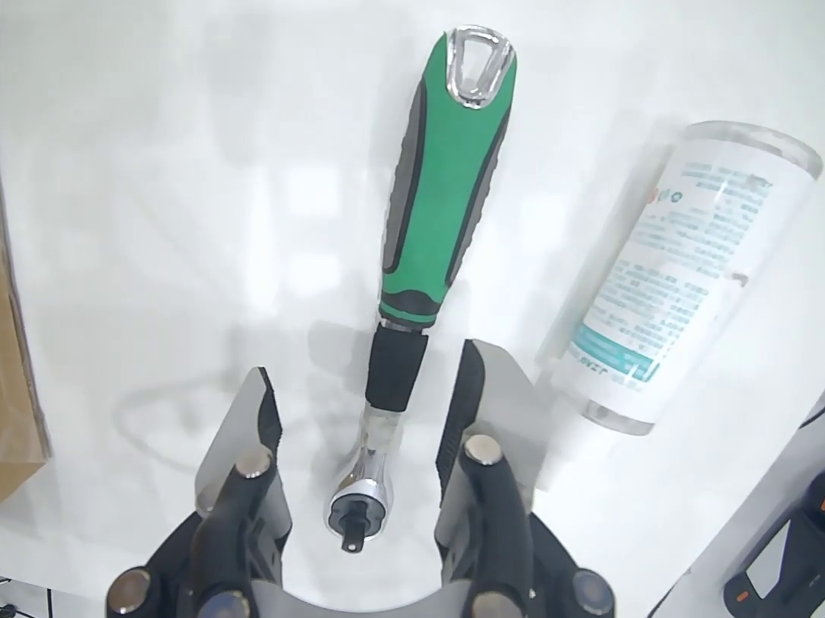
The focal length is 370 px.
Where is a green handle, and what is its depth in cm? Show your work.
Location: (458, 119)
Endpoints: (407, 325), (480, 28)
Apparent span = sqrt((480 - 407)^2 + (325 - 28)^2) = 306 px
Real span: about 9.1 cm
Distance = focal length * real span / apparent span = 370 * 9.1 / 306 = 11.0 cm
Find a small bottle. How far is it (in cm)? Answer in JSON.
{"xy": [726, 197], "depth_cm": 9.8}
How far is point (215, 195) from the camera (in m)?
0.137
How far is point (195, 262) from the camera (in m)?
0.148
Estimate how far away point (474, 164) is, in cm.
10.6
